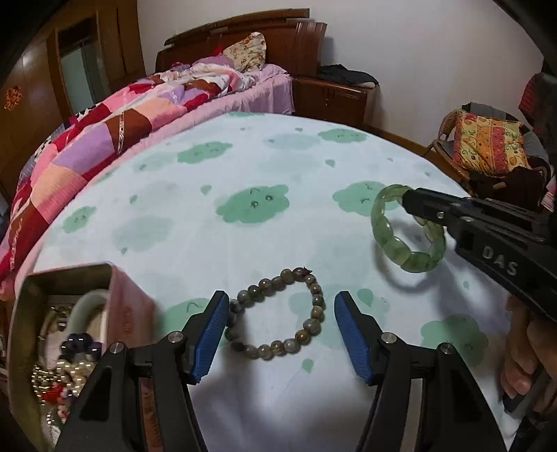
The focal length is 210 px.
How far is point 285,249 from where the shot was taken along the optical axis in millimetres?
156

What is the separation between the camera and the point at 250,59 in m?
1.089

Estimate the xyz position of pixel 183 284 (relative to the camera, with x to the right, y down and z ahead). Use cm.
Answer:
(-7.0, 3.2, 14.1)

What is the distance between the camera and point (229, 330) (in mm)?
121

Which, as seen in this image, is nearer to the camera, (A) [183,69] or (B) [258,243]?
(B) [258,243]

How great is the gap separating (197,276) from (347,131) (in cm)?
26.2

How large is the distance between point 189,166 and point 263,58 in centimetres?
149.8

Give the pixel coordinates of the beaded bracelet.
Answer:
(278, 313)

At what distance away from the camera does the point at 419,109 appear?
3.759ft

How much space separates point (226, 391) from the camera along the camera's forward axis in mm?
98

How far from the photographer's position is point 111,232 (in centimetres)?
16.7

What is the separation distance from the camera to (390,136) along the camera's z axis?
1439mm

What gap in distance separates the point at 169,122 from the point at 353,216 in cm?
89.3

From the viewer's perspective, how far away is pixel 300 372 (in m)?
0.105

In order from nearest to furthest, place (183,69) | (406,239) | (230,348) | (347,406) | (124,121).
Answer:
(347,406) → (230,348) → (406,239) → (124,121) → (183,69)

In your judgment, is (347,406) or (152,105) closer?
(347,406)

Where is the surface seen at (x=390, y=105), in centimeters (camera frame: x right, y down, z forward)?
(84.6, -103.5, 125.2)

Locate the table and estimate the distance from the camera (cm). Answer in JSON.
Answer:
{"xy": [243, 166], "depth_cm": 21.6}

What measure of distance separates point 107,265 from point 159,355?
0.251ft
